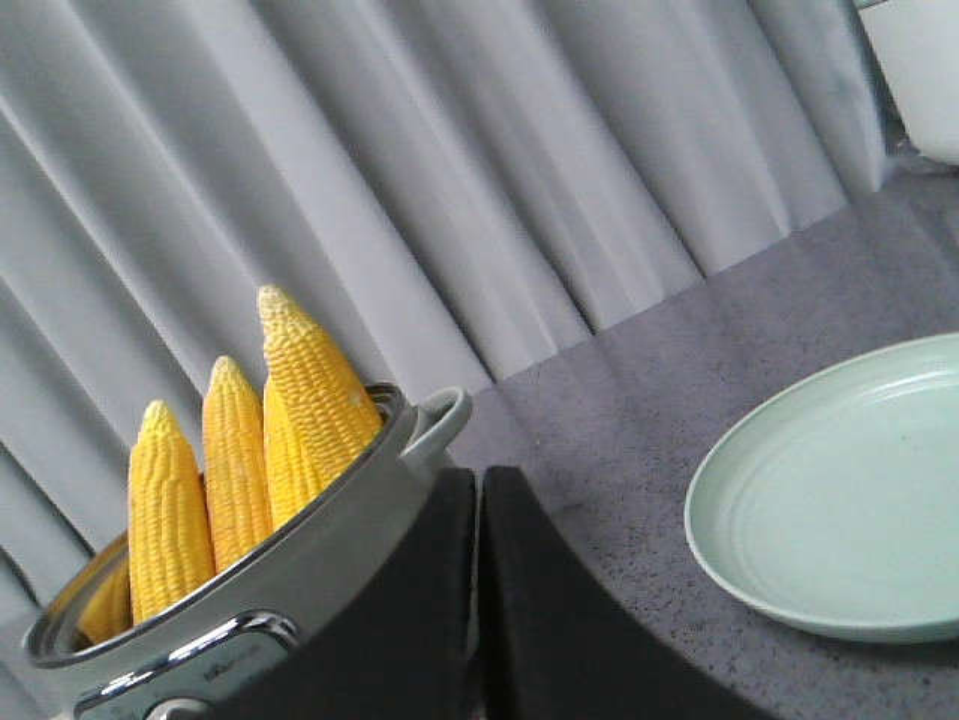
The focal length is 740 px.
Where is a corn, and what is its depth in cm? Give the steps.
Location: (237, 503)
Edges: (207, 466), (262, 460)
Size in pixels = sqrt((262 - 207)**2 + (466 - 460)**2) = 55 px
Physical size ~ 3.6 cm
Distance from the camera = focal length * physical size / size in pixels = 740 * 3.6 / 55 = 48.4 cm
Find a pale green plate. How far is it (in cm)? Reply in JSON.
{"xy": [824, 501], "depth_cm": 35.9}
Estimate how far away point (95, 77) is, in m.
0.77
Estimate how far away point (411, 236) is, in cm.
80.1
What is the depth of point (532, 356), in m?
0.83
